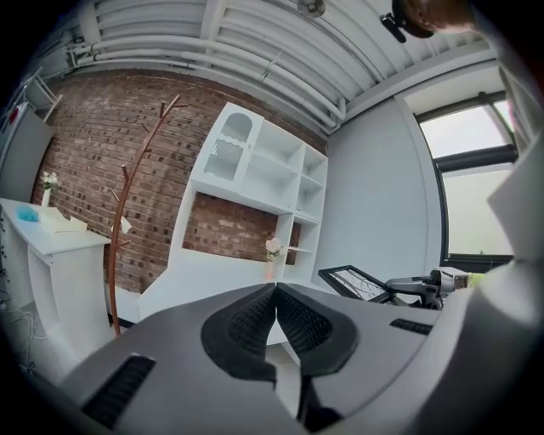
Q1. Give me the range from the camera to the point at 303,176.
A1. Around 100.8 cm.

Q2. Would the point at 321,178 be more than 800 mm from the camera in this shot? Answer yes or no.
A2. yes

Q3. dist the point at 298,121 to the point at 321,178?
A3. Roughly 97.5 cm.

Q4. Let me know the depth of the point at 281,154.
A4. Looks like 119.4 cm.

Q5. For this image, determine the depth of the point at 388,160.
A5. Estimated at 90.4 cm.

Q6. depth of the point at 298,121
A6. Depth: 146.6 cm.

